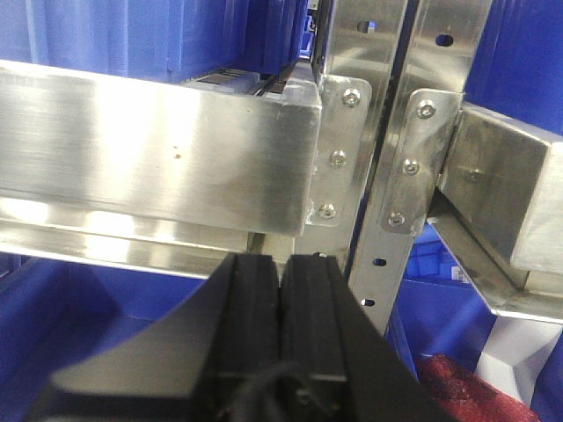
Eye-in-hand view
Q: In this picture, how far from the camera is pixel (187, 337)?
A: Its depth is about 75 mm.
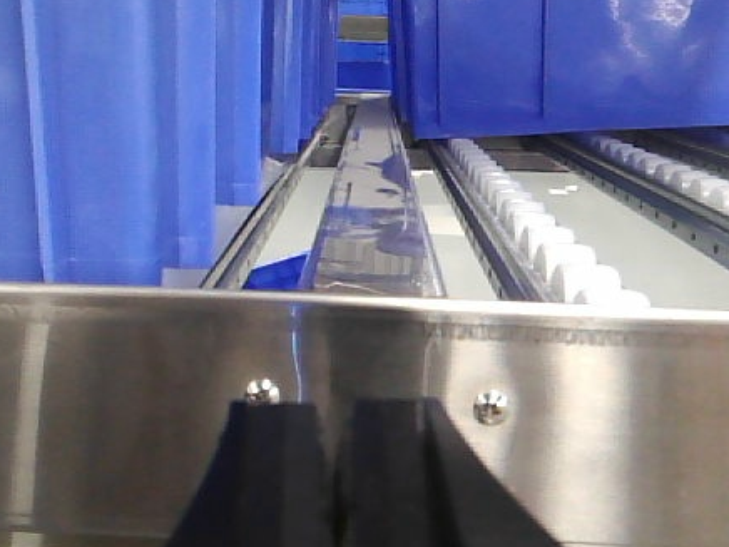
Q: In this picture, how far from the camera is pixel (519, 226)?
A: Its depth is about 429 mm.
